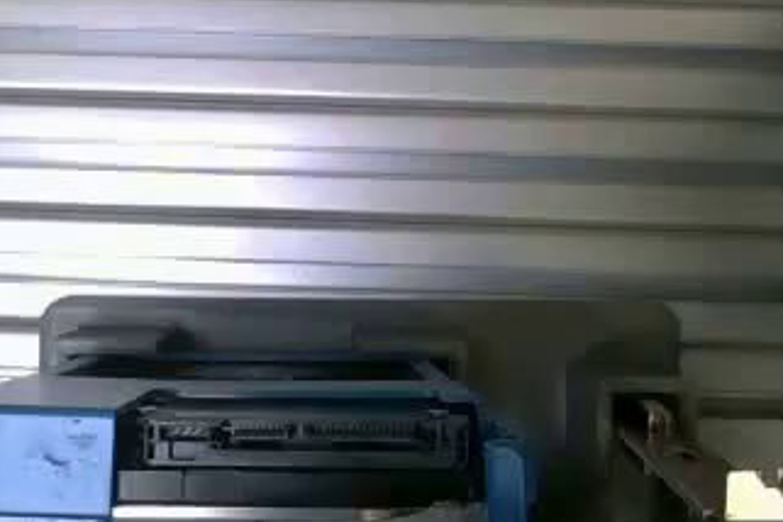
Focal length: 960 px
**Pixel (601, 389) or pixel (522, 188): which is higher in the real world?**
Pixel (601, 389) is higher.

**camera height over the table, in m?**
It's 0.330 meters up.

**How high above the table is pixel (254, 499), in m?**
It's 0.155 meters up.

